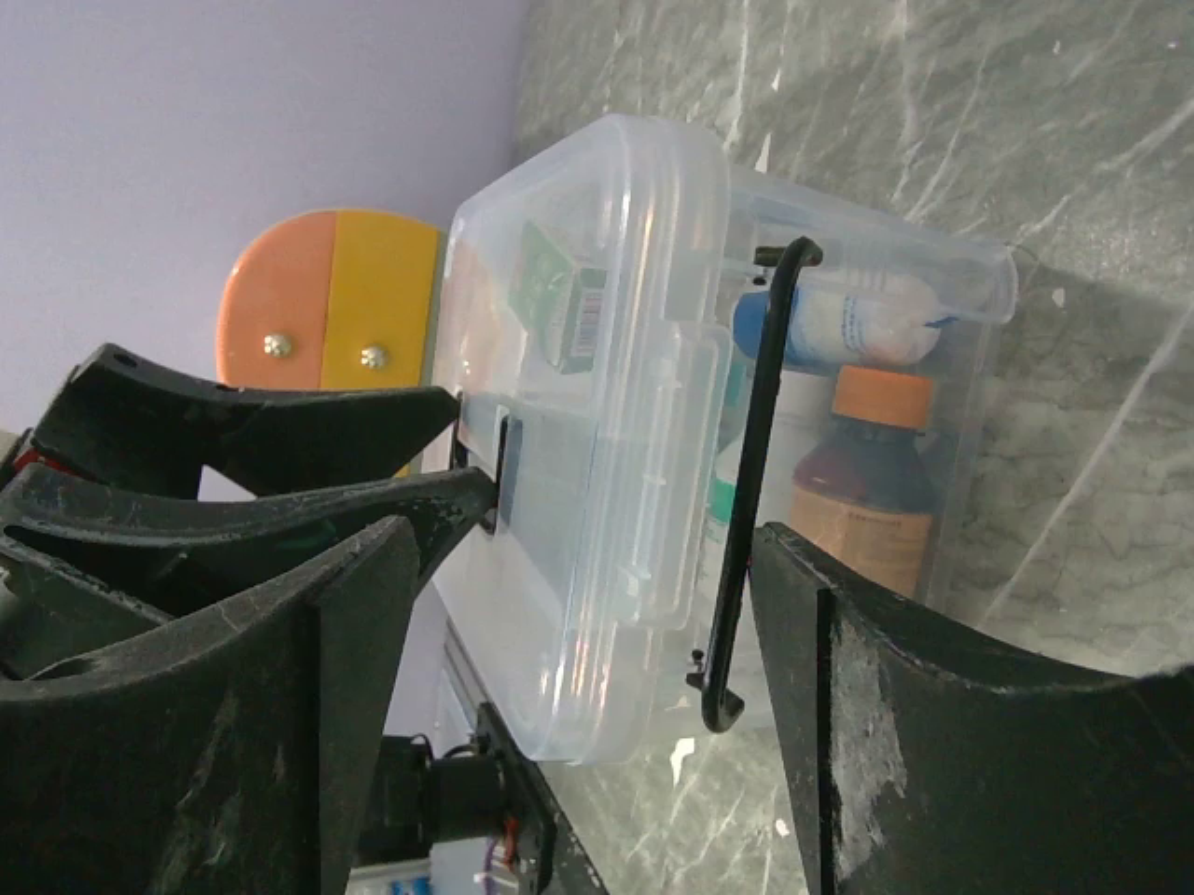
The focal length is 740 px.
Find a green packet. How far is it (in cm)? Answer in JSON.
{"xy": [556, 293], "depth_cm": 21.8}
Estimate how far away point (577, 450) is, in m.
0.186
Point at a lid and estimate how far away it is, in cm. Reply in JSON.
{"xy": [877, 396], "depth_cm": 22.3}
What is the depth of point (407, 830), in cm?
54.1
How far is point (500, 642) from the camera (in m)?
0.218
